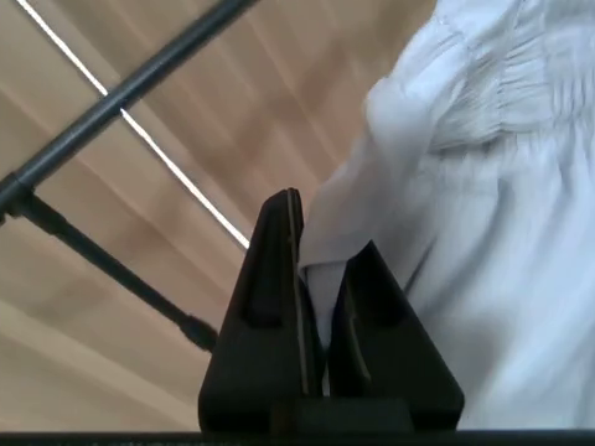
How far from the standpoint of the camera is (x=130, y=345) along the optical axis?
880mm

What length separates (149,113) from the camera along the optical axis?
0.637 meters

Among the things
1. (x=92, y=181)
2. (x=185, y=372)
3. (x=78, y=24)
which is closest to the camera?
(x=78, y=24)

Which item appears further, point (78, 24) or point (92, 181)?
point (92, 181)

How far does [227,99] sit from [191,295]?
42.9 centimetres

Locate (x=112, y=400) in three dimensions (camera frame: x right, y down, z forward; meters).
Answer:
(-0.450, 0.430, 0.943)

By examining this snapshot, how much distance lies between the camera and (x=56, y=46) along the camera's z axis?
535 mm

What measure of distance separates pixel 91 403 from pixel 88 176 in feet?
1.888

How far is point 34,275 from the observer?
0.703 m

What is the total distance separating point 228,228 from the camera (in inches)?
32.10

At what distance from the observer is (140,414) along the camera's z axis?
102.7 centimetres

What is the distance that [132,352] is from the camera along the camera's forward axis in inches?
35.02

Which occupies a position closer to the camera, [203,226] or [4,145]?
[4,145]

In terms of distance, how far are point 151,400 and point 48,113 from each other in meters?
0.748

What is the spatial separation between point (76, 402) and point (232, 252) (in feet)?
1.702

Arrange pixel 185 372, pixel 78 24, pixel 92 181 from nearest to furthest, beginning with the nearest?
pixel 78 24
pixel 92 181
pixel 185 372

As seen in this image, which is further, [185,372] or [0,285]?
[185,372]

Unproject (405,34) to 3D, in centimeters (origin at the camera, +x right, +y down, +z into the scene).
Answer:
(21.3, -37.7, 81.0)

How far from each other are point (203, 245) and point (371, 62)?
49.3cm

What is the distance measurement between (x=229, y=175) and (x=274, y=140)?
0.109 m

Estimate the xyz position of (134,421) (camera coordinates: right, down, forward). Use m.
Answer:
(-0.427, 0.519, 1.019)

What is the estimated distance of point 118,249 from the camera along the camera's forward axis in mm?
745

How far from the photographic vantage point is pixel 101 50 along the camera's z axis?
566 millimetres
